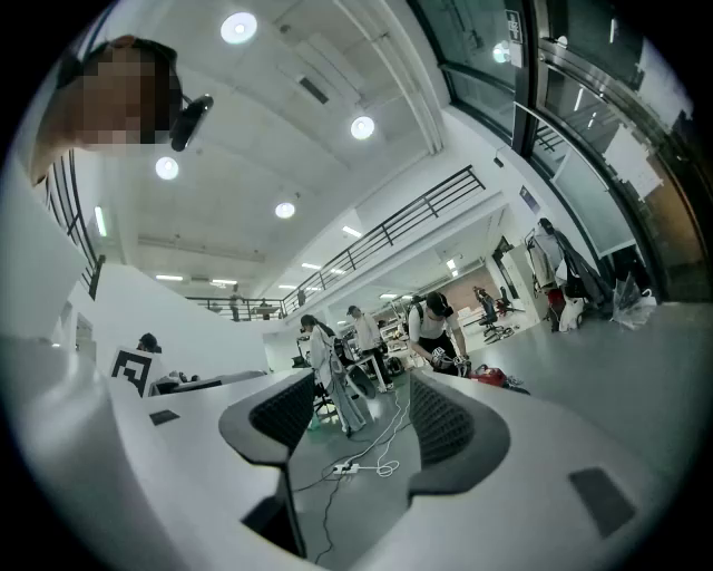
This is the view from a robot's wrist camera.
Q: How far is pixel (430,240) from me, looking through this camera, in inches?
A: Somewhere near 139.7in.
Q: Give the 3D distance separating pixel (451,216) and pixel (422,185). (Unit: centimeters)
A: That's roughly 136.7cm.
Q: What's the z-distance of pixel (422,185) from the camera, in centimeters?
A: Its depth is about 387.3cm.
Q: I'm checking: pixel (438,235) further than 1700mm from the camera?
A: yes
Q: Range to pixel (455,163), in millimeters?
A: About 3386mm.
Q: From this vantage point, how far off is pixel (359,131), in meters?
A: Roughly 2.922m from the viewpoint.
